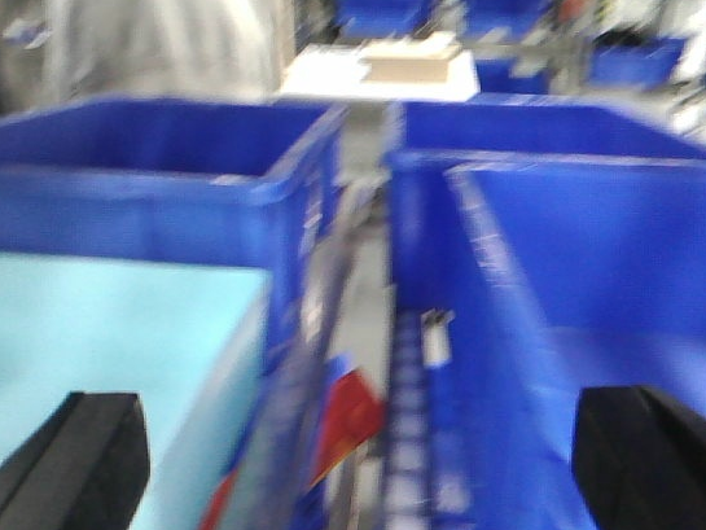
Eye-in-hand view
Query: Which one's further back, the spot at x=523, y=421 or the spot at x=255, y=443?
Result: the spot at x=255, y=443
Query: In terms of distance to the camera, which is greater: the spot at x=511, y=302 or the spot at x=542, y=121?
Result: the spot at x=542, y=121
Query: Find the depth of the spot at x=108, y=353.
Result: about 496 millimetres
Query: If I'm looking through this camera, how far away is the spot at x=75, y=407?
Result: about 109 millimetres
Query: distance camera the spot at x=517, y=218
Result: about 597 millimetres
